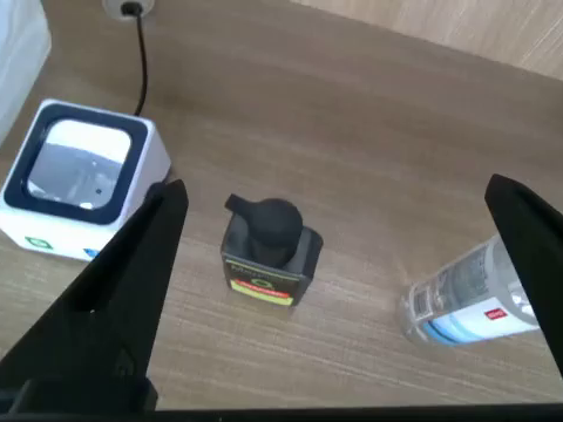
Q1. Which one is deeper in the image, the scanner located at (77, 176) or the pump bottle located at (269, 252)? Return JSON.
A1. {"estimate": "scanner"}

Q2. Can you tell how far point (357, 160) is from the camera? Give it in centimetres. Return JSON.
A2. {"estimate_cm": 40.8}

Q3. Give me the range from the camera to point (399, 176). Give it in centimetres. Return JSON.
A3. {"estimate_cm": 40.4}

Q4. Find the depth of point (305, 72). Give it in centimetres. Return JSON.
A4. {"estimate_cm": 45.2}

Q5. Is the separation between point (492, 92) and the camera under 63 cm? Return JSON.
A5. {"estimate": true}

Q6. does the camera sit more than 20 cm from point (339, 239)
Return JSON.
A6. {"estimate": true}

Q7. How far is point (492, 92) away from point (553, 67)? Give it in centimetres. Return JSON.
A7. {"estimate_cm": 8.9}

Q8. Depth reading at point (553, 67)? Give it in centimetres. Return JSON.
A8. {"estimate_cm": 46.7}

